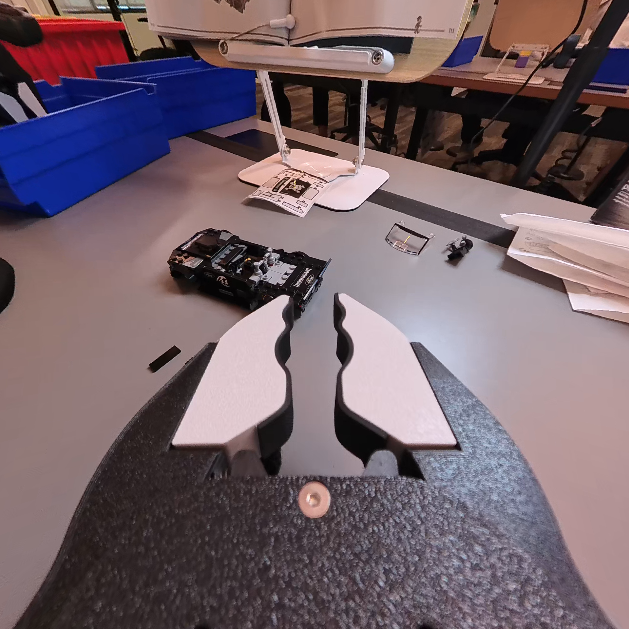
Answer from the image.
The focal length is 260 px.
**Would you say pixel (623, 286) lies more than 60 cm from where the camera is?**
No

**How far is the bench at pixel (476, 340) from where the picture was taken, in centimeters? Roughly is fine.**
About 23 cm

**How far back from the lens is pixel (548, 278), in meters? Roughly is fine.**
About 0.29 m

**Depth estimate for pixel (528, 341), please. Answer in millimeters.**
About 235 mm

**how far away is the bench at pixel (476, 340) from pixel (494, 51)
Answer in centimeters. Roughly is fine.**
About 228 cm

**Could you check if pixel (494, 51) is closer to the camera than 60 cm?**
No

